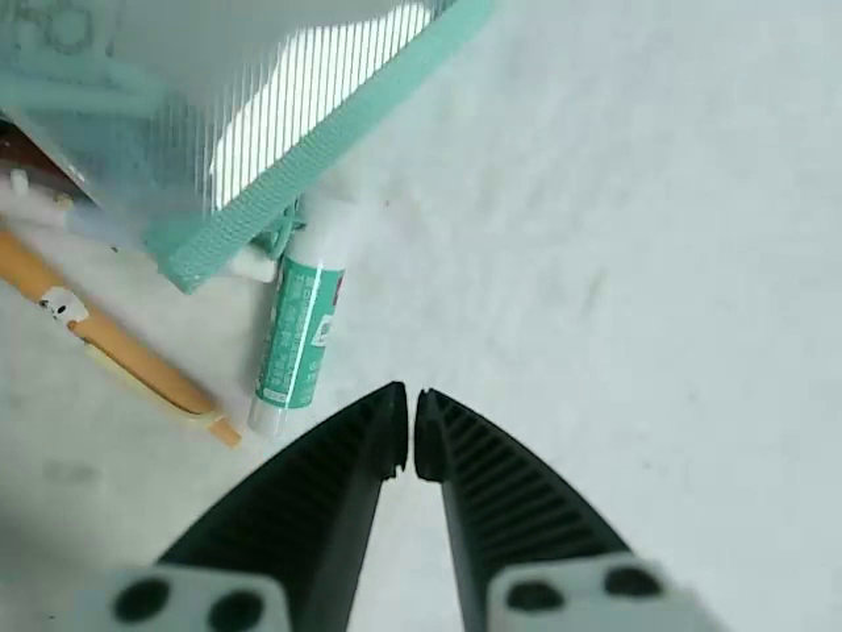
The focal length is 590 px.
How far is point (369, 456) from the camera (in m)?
0.11
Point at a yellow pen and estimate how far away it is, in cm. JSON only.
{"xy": [24, 270], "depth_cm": 18.1}
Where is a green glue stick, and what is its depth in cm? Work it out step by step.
Location: (317, 250)
Endpoints: (269, 438), (333, 194)
Span in pixels = √((333 - 269)² + (438 - 194)²) = 252 px
True span ≈ 8.1 cm
Distance = focal length · true span / span in pixels = 590 · 8.1 / 252 = 19.0 cm
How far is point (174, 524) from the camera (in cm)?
22.0
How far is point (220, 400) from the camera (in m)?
0.20
